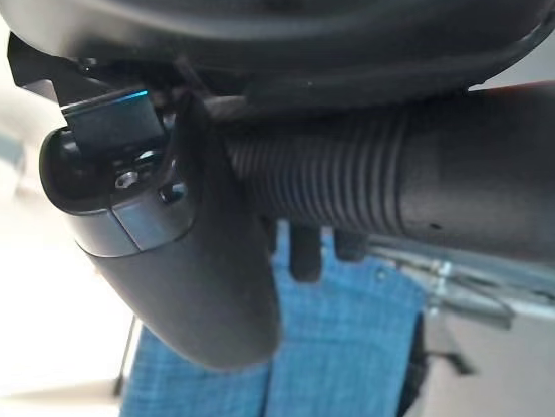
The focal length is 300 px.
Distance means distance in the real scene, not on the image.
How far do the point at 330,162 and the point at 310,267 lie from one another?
0.09 metres

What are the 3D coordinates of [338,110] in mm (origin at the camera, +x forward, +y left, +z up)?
(74, -14, 23)

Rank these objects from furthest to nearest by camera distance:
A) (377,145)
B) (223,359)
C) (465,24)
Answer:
(223,359), (377,145), (465,24)

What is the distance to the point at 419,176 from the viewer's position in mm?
61

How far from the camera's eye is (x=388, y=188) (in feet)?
0.21

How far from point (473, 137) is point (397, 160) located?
0.01 metres

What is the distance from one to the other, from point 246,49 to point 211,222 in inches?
1.34

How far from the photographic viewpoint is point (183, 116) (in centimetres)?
6.2

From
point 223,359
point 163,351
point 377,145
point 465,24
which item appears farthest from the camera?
point 163,351

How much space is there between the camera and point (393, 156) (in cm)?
6.4

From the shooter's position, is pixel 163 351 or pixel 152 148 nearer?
pixel 152 148

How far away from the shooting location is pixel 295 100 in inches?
2.46

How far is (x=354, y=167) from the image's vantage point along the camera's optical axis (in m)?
0.07

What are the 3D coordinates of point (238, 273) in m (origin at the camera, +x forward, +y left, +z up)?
(0.077, 0.010, -0.017)

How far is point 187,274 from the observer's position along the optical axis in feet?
0.22

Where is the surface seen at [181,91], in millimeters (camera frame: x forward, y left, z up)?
(63, 20, 24)

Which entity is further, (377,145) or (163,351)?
(163,351)

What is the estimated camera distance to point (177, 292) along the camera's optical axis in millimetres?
71

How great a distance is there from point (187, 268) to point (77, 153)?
3.2 centimetres

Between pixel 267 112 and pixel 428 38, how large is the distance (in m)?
0.04

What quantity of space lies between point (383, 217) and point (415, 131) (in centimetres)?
1.9

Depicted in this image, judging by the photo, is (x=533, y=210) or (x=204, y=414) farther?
(x=204, y=414)

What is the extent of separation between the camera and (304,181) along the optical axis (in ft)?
0.25
